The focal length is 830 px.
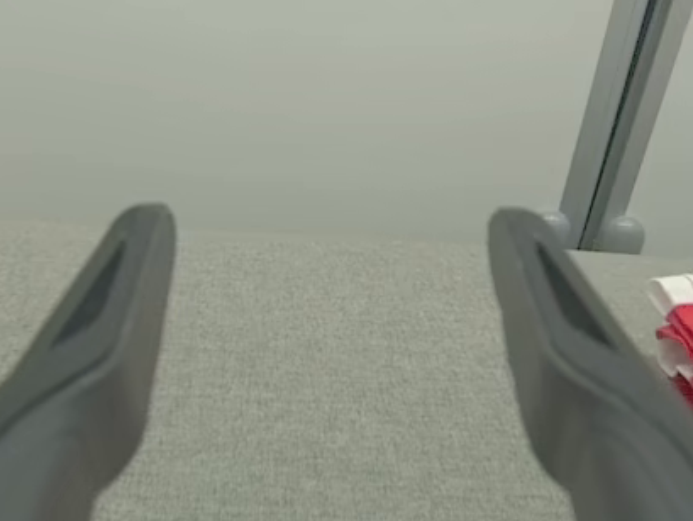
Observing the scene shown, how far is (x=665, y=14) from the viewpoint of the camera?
66.3 centimetres

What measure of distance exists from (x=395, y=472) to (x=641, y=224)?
554 millimetres

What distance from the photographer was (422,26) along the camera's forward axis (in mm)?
654

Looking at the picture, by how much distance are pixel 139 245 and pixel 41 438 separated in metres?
0.030

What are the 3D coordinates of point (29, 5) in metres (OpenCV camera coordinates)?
(-0.249, -0.199, 0.632)

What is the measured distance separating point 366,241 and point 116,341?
362 millimetres

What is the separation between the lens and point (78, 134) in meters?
0.693

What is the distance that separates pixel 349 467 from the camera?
0.291m

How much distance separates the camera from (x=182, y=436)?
0.297m

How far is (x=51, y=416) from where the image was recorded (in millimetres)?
73

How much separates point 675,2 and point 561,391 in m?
0.664

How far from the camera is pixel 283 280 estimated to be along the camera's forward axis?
15.61 inches

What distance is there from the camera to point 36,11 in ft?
2.080

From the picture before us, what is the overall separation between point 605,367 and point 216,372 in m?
0.262

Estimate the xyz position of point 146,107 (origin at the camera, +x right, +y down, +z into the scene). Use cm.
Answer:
(-16.7, -12.7, 68.2)

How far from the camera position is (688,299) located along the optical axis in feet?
1.052

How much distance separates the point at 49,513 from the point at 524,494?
24.1 centimetres

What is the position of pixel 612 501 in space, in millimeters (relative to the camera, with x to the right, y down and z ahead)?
(23, 21, 73)
